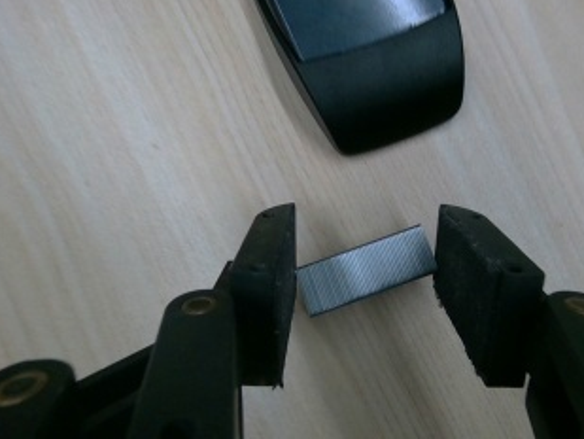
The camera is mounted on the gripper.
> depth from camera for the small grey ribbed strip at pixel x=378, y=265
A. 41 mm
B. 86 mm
B. 86 mm
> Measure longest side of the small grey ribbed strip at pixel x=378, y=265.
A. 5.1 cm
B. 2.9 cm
B. 2.9 cm
